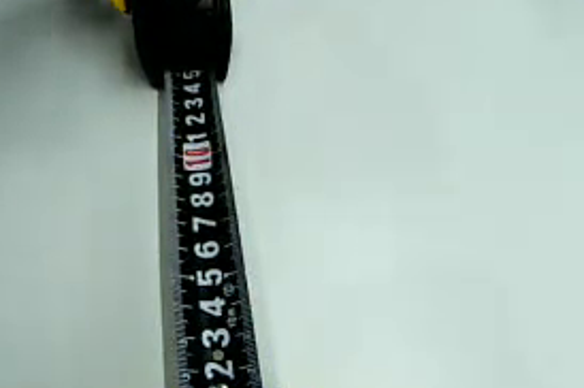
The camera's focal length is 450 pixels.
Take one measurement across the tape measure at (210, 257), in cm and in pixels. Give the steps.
Physical span ≈ 2.6 cm
Endpoints: (163, 265), (241, 253)
Apparent span = √((241 − 163)² + (265 − 253)²) = 79 px
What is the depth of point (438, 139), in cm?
19.0
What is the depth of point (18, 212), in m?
0.17
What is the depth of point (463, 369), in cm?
13.0
